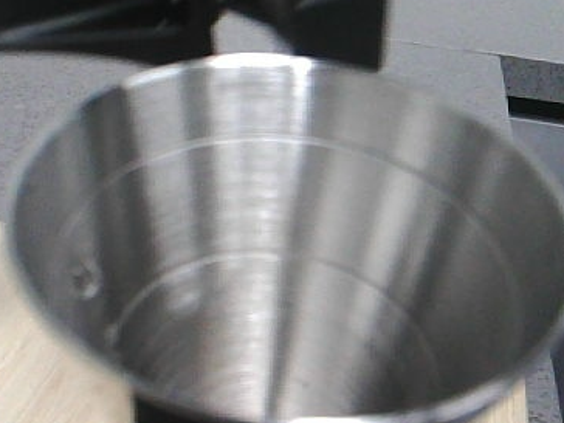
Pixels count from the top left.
[INFO] the tall shiny steel hourglass jigger located at column 292, row 250 z distance from camera: 12 cm
[INFO] the spot at column 177, row 242 depth (from camera): 11 cm
[INFO] the spot at column 352, row 349 range from camera: 13 cm
[INFO] depth to the spot at column 82, row 149: 9 cm
[INFO] the spot at column 28, row 355 depth (from camera): 30 cm
[INFO] the spot at column 197, row 265 depth value: 12 cm
[INFO] camera range to the spot at column 439, row 284: 11 cm
[INFO] the spot at column 194, row 329 camera distance: 12 cm
